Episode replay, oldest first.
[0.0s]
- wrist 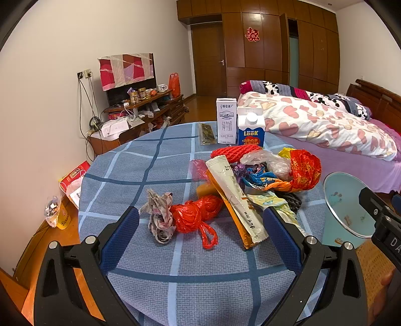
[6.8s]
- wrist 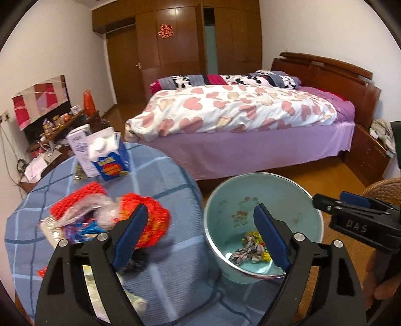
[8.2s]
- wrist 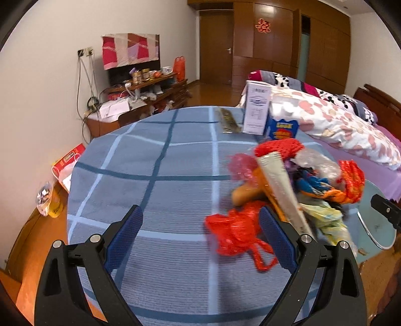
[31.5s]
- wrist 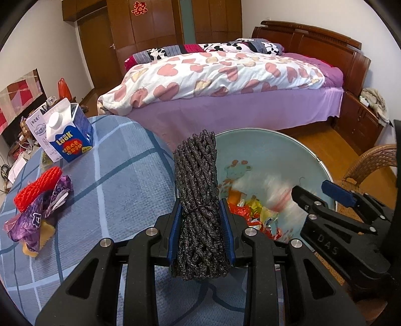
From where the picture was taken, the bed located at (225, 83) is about 65 cm away.
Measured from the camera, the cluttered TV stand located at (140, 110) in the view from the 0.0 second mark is 149 cm away.
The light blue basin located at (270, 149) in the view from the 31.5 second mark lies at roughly 26 cm from the camera.
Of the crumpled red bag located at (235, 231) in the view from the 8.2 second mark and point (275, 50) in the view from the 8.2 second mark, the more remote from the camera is point (275, 50) in the view from the 8.2 second mark.
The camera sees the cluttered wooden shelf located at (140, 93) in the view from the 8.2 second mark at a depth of 130 cm.
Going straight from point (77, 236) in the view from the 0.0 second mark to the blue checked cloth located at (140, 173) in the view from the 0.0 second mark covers 108 cm.
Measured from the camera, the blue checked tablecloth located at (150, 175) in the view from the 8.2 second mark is 26 cm away.
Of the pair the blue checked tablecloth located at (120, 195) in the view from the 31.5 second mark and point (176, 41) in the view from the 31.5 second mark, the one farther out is point (176, 41) in the view from the 31.5 second mark.
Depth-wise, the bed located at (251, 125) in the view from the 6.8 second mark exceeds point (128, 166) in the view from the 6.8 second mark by 43 cm.
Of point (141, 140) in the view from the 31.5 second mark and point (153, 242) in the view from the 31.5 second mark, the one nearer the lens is point (153, 242) in the view from the 31.5 second mark.
